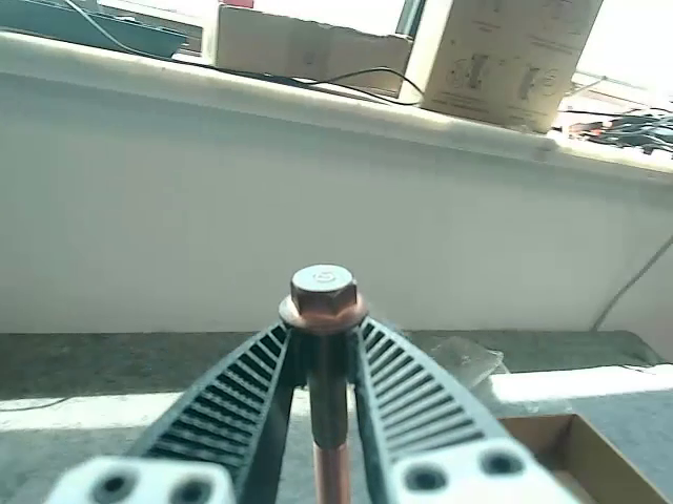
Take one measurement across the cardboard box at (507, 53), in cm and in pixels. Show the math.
Real span ≈ 18.9 cm
Edge pixels: (417, 34), (576, 68)
Span in pixels = √((576 - 417)² + (68 - 34)²) = 163 px
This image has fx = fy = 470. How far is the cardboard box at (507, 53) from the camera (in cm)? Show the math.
Distance = focal length · real span / span in pixels = 470 · 18.9 / 163 = 54.5 cm
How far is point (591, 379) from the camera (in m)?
0.59
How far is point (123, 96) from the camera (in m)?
0.41
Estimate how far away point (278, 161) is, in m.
0.47
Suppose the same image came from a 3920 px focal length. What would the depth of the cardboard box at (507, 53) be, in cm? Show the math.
Distance = focal length · real span / span in pixels = 3920 · 18.9 / 163 = 454.5 cm
